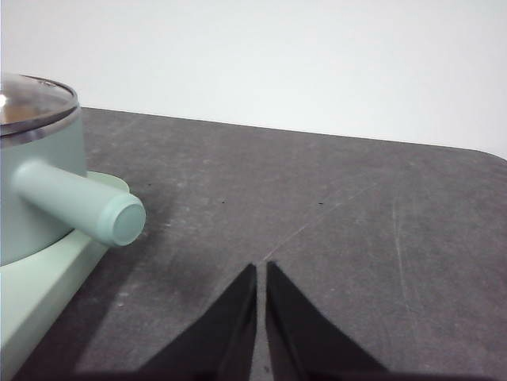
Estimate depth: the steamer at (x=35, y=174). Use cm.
22.2 centimeters
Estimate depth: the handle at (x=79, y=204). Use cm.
19.9 centimeters
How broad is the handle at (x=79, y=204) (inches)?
1.2 inches
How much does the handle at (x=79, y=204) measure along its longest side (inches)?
3.4 inches
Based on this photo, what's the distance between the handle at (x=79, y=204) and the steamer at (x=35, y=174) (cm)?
4.8 centimeters
